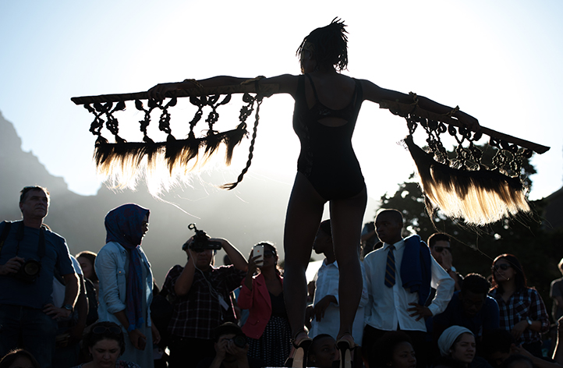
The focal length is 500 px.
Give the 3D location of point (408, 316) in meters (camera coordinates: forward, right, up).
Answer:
(4.34, 1.12, -1.16)

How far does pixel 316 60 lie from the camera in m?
3.12

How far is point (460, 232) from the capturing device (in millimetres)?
20188

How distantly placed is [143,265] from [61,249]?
73cm

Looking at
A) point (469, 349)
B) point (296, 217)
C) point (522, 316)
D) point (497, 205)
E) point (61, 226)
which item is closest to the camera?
point (296, 217)

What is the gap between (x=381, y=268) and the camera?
4.57m

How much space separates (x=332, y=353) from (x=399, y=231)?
4.22 ft

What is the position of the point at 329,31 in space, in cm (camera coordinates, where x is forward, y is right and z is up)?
(309, 30, 95)

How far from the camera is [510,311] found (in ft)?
18.2

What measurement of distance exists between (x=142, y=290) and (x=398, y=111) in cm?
279

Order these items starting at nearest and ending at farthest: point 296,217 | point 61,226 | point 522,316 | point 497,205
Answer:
point 296,217 → point 497,205 → point 522,316 → point 61,226

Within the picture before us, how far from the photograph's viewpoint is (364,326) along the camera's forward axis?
4.52 meters

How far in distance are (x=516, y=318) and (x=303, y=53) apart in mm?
4118

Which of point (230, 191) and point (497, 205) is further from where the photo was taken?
point (497, 205)

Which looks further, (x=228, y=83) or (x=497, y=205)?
(x=497, y=205)

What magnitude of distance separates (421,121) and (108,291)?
300cm

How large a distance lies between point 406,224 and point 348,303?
58.0 ft

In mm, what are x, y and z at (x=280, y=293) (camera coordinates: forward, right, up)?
(5102, -12, -1128)

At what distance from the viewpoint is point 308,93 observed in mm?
2967

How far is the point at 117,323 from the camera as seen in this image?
14.3ft

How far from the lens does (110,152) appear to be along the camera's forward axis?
3207mm

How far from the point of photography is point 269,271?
206 inches

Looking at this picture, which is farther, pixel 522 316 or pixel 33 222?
pixel 522 316
